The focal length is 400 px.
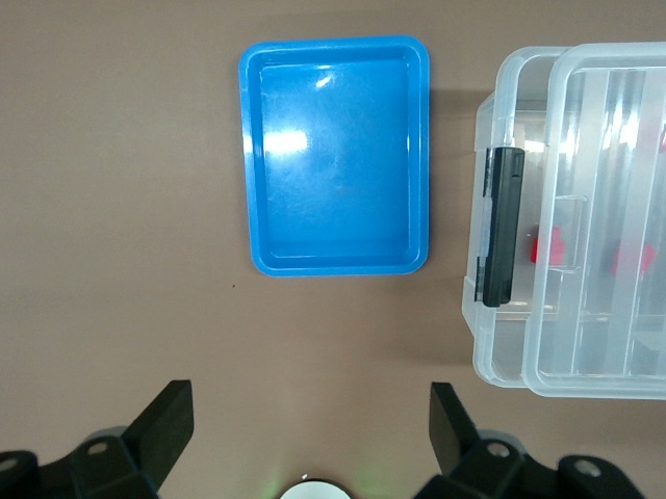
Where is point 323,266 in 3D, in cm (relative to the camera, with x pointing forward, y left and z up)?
(61.4, 2.0, -1.9)

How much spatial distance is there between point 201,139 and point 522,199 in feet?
1.615

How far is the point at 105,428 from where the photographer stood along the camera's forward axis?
27.74 inches

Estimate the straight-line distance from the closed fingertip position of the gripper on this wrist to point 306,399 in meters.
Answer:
0.551

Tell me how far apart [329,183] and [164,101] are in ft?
0.892

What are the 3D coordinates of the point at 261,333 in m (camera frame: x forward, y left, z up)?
(0.661, 0.122, -0.130)

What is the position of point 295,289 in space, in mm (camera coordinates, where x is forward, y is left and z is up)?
(645, 66, -57)

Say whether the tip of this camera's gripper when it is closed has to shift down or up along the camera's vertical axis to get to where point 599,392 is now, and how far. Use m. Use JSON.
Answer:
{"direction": "down", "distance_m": 0.104}

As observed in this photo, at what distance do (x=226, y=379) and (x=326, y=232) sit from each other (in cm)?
30.4

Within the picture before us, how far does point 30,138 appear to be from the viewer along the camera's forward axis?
609 mm

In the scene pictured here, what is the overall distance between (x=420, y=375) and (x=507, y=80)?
0.458 metres

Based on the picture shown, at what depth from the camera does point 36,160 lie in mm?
615

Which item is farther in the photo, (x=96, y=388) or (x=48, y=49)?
(x=96, y=388)

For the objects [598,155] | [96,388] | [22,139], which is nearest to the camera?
[598,155]

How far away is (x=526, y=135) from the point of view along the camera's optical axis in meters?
0.587

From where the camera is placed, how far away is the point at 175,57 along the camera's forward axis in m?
0.582

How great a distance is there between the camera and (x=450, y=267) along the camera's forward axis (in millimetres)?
630

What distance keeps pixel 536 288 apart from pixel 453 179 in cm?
21.3

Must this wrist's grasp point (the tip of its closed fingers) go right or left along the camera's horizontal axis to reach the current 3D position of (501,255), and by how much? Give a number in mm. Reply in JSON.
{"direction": "right", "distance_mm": 195}

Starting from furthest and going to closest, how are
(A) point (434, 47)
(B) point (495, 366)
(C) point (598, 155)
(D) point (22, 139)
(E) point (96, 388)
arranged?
(E) point (96, 388), (D) point (22, 139), (A) point (434, 47), (B) point (495, 366), (C) point (598, 155)

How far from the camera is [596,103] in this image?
0.436 m

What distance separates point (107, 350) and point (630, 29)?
933 millimetres

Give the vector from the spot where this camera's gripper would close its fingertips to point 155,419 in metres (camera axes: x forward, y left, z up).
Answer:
(-0.043, 0.044, 0.012)

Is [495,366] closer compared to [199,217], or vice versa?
[495,366]

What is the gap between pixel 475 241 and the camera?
1.970 feet

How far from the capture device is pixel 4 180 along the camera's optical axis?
623mm

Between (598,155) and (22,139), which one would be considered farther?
(22,139)
